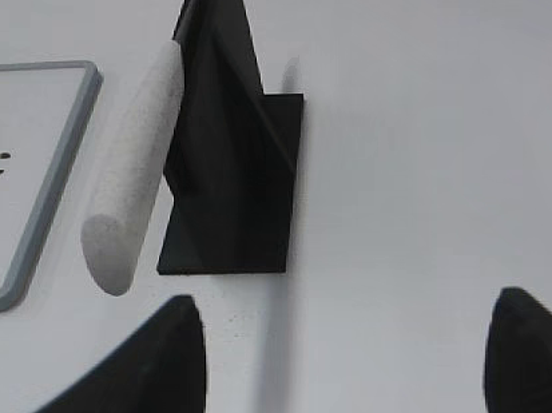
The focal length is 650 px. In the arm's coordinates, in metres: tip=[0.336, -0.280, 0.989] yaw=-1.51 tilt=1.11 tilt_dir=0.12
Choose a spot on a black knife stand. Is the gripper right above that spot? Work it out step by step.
Black knife stand: at (233, 169)
Where the gripper would land: below the picture
Gap right in the picture: about -0.085 m
Gap up in the picture: about 0.213 m
Picture right, in the arm's axes = (cos(yaw), sin(yaw)) = (cos(-1.51), sin(-1.51)) = (0.061, -0.998)
Picture up, in the arm's axes = (-sin(yaw), cos(yaw)) = (0.998, 0.061)
Move = gap right * picture right + gap up * picture up = -0.085 * (0.061, -0.998) + 0.213 * (0.998, 0.061) = (0.207, 0.098) m
Goal = tip + move = (0.336, -0.280) + (0.207, 0.098) = (0.543, -0.182) m
Distance to move = sqrt(0.207^2 + 0.098^2) = 0.229 m
Lined up (within 0.02 m)? 0.229 >= 0.02, so no
